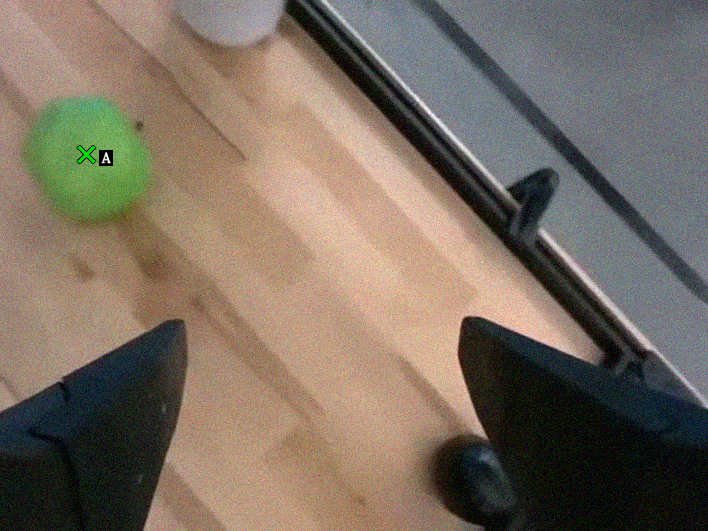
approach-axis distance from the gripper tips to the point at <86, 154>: 193 millimetres
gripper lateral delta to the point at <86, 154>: 132 millimetres to the left
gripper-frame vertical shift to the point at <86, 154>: 16 millimetres up
